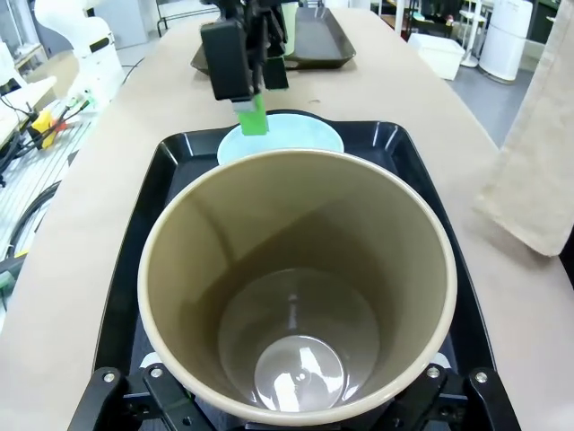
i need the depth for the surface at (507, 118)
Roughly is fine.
It's roughly 197 cm from the lens.
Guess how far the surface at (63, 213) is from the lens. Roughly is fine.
Roughly 33 cm.
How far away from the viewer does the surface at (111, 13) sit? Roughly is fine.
It's roughly 289 cm from the lens.
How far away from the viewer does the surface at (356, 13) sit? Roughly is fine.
It's roughly 77 cm from the lens.
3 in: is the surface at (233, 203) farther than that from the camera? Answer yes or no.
Yes.
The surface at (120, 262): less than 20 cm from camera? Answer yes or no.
No.
